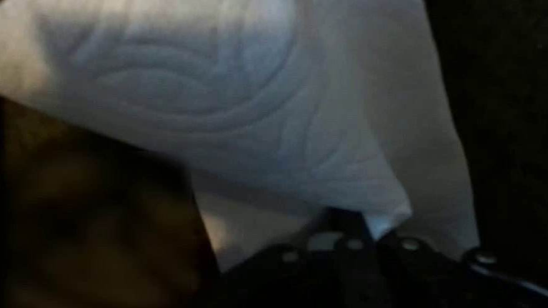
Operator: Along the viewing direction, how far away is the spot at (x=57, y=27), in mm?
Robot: 101 mm from the camera.
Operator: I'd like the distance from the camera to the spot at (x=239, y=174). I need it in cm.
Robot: Roughly 13.5 cm from the viewpoint.
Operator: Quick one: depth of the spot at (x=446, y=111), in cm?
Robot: Close to 14.1 cm.
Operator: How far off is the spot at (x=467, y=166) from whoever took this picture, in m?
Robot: Close to 0.159 m.
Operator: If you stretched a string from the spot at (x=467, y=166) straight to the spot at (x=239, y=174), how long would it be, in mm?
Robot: Close to 81 mm.
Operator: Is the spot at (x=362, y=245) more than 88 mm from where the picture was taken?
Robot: Yep.
